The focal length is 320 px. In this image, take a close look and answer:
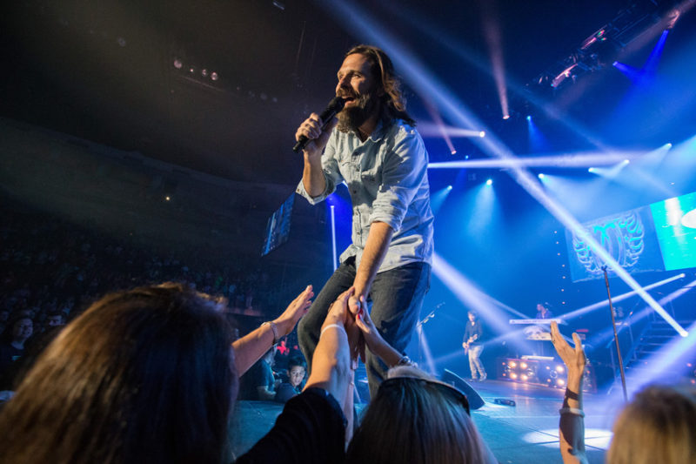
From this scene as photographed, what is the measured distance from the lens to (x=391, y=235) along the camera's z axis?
5.33ft

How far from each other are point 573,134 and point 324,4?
25.9 ft

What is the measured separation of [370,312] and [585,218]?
12951mm

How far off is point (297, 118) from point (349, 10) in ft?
13.7

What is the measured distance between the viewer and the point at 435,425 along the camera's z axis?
0.80 metres

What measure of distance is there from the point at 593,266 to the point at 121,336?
42.9ft

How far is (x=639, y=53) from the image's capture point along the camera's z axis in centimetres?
662

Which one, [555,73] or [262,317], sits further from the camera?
[262,317]

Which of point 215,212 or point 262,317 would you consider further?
point 215,212

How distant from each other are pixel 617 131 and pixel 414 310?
1070 cm

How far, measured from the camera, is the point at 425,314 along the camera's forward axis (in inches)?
558

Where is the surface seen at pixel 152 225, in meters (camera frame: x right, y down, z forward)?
(-9.60, -0.30, 15.65)

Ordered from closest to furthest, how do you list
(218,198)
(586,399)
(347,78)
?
(347,78), (586,399), (218,198)

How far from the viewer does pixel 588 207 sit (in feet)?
38.1

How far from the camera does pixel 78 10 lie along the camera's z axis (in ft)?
22.5

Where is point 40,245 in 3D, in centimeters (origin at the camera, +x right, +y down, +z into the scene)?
(-1133, 48, 1172)

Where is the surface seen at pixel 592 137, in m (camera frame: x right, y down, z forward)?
(7.20, -2.77, 9.38)

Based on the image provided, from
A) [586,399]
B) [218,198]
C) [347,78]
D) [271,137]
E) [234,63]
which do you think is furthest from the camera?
[218,198]

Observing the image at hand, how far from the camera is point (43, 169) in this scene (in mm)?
13227

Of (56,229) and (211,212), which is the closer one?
(56,229)

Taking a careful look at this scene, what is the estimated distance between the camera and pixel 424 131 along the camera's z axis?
9641 mm

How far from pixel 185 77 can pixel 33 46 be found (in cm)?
389

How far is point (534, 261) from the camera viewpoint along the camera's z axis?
12781mm
